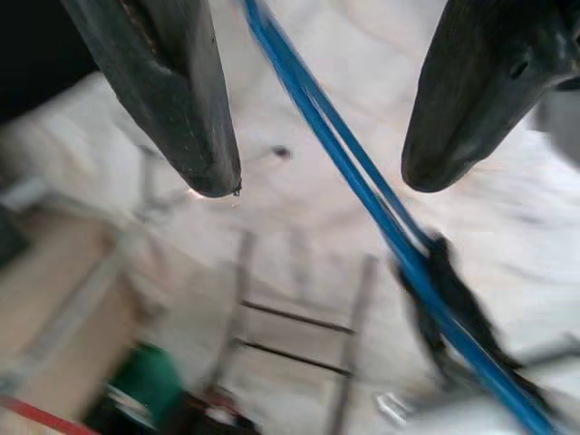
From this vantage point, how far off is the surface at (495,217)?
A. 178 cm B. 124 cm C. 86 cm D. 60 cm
C.
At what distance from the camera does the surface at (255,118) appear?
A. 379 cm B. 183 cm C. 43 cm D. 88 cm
D.
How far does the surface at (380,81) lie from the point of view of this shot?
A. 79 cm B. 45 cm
A.
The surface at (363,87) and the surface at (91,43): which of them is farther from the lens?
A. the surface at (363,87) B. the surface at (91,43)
A.
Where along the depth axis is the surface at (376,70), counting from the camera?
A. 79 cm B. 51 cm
A.
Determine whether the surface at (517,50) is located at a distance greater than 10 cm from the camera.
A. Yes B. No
B.
